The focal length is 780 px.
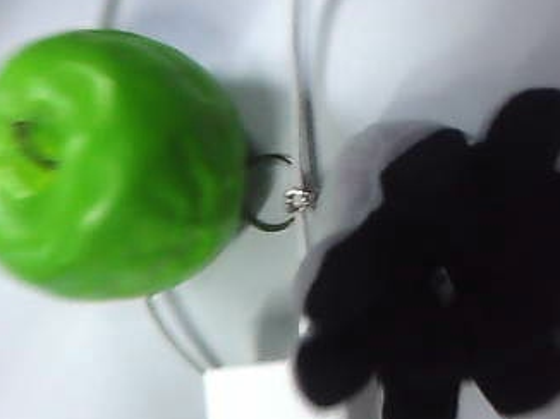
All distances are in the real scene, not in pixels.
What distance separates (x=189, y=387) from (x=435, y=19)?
0.14 meters

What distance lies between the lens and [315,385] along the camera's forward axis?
16.7cm

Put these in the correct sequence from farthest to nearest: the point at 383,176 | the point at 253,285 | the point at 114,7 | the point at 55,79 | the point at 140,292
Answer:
the point at 114,7, the point at 253,285, the point at 140,292, the point at 55,79, the point at 383,176

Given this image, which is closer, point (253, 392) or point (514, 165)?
point (514, 165)

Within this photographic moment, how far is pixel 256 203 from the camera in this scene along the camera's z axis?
0.25 meters

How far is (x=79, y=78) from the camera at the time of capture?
201 millimetres

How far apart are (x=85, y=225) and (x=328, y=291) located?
71 mm

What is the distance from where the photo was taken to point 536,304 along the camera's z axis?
0.18 metres

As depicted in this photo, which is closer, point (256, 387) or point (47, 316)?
point (256, 387)

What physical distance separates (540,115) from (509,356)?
0.06 m

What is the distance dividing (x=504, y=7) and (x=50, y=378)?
20.8cm

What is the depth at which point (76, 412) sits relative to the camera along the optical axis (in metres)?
0.29

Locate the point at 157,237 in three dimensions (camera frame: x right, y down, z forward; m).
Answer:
(-0.032, 0.007, 0.205)

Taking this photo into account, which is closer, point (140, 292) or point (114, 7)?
point (140, 292)

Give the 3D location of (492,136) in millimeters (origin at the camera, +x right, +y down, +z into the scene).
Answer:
(46, -16, 170)

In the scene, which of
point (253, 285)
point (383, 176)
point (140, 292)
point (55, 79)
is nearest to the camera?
point (383, 176)

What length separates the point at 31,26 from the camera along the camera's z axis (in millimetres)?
307

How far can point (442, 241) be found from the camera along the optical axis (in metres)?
0.17

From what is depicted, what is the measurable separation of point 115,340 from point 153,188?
0.10 metres

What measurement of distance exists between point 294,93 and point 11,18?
13.6cm

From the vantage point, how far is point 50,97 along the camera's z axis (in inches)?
8.01

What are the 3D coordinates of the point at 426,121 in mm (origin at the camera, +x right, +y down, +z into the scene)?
(43, -26, 225)

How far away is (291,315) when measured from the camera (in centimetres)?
24.6
